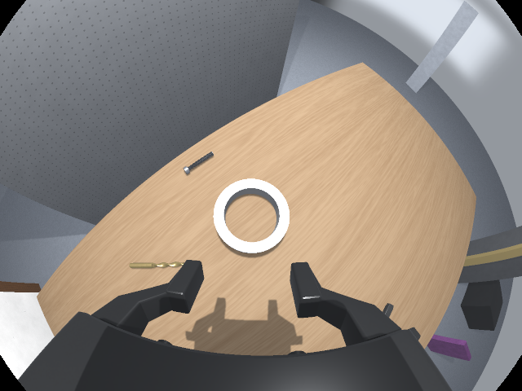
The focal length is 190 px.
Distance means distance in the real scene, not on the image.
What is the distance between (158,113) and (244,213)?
53.4cm

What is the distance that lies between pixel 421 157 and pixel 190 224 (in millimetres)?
558

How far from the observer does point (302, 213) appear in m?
0.29

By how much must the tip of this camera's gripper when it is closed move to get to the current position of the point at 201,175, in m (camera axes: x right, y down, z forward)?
(-0.088, -0.075, 0.196)

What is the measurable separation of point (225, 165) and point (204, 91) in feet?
1.65

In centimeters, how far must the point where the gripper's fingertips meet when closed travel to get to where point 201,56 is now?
65.4

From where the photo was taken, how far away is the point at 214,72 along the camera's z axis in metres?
0.58

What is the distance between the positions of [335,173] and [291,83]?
1.32 meters

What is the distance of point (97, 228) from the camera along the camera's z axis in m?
0.24

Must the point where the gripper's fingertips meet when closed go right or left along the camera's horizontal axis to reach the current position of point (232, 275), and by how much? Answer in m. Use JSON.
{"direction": "left", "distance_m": 0.031}

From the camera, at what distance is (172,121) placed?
635 mm

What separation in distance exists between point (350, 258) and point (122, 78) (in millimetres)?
675

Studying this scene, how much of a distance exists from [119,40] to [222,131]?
0.38 meters

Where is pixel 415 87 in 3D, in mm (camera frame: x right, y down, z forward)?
(2034, -1430, 1640)

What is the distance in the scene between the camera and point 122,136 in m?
0.51

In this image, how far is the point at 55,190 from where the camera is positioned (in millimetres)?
376

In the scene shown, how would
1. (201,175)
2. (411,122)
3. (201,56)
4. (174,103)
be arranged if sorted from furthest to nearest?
(174,103), (201,56), (411,122), (201,175)

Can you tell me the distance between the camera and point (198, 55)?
0.47 m

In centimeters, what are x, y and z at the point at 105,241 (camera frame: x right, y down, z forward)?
(-26.0, 7.7, 23.7)

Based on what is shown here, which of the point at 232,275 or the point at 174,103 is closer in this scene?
the point at 232,275

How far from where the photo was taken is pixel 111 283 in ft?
0.71

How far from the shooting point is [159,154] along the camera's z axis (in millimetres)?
722

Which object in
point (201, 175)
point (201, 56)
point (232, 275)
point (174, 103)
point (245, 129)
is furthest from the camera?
point (174, 103)

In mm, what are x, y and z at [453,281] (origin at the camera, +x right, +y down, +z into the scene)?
(494, 220, 269)

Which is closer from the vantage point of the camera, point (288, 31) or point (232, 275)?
point (232, 275)

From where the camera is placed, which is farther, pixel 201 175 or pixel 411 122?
pixel 411 122
